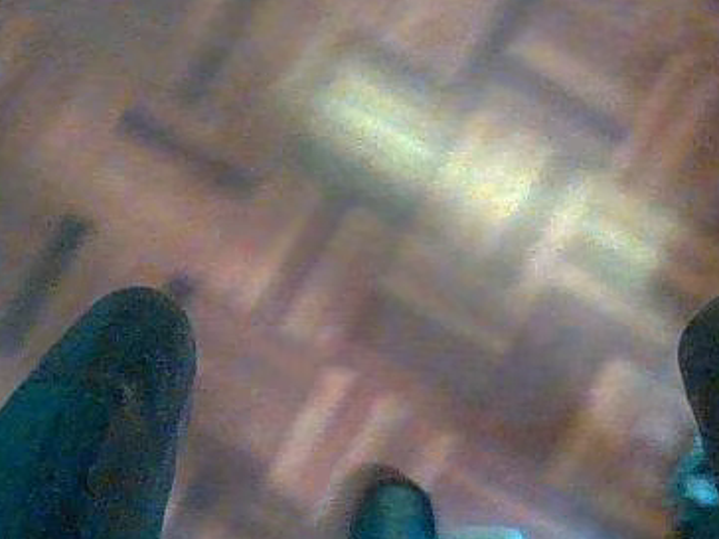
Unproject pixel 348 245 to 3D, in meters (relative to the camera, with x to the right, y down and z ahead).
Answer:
(-0.008, -0.019, 0.649)

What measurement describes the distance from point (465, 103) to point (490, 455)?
28.5 cm

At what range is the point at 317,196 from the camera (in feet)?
2.14

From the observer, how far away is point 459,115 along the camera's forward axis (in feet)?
2.16

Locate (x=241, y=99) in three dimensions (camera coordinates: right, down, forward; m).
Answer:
(-0.094, -0.136, 0.654)

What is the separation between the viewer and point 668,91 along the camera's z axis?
0.66 m

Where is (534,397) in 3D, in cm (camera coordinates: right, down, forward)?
(14.1, 10.3, 64.3)

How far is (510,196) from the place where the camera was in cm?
65.4

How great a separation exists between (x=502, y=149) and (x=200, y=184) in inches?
9.66

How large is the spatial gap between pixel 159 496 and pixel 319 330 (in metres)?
0.56

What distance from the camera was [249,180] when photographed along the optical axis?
25.61 inches

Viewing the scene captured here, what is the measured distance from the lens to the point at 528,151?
2.153ft

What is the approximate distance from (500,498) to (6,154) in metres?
0.48

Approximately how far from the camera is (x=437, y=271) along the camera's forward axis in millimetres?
650

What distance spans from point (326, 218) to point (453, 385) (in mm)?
169

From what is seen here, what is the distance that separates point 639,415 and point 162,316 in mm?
611

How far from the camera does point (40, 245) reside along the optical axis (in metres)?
0.64

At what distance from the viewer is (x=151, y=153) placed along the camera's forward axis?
65.0 cm
